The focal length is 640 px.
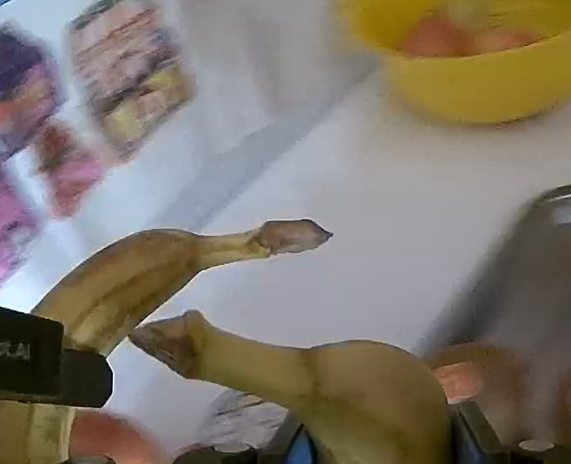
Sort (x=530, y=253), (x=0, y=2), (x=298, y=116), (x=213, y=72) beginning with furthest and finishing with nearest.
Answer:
(x=298, y=116) → (x=213, y=72) → (x=530, y=253) → (x=0, y=2)

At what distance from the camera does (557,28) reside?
47.1 cm

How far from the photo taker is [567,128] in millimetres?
432

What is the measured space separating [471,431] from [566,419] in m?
0.166

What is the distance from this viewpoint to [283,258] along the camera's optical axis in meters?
0.419

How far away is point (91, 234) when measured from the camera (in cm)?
40.5

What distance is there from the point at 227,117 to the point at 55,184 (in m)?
0.144

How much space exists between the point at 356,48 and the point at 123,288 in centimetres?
36.6

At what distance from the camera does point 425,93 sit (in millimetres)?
436

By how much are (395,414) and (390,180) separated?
0.339 m

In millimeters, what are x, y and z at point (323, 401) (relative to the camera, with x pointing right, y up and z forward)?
(7, -31, 117)

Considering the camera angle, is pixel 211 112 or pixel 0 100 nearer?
pixel 0 100

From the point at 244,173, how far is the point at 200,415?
209mm

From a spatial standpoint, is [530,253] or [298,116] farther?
[298,116]

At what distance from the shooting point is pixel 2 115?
342 millimetres

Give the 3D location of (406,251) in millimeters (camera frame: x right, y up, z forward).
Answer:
(74, -12, 393)

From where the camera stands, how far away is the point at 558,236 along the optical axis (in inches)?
14.17

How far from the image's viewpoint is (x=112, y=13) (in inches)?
14.81

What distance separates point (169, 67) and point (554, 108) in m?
0.281

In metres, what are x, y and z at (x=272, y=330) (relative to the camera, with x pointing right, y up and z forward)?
(-0.008, -0.058, 0.378)

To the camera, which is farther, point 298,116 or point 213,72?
point 298,116

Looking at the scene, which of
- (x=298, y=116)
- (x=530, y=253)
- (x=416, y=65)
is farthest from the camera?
(x=298, y=116)

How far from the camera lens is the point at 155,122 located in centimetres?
42.5
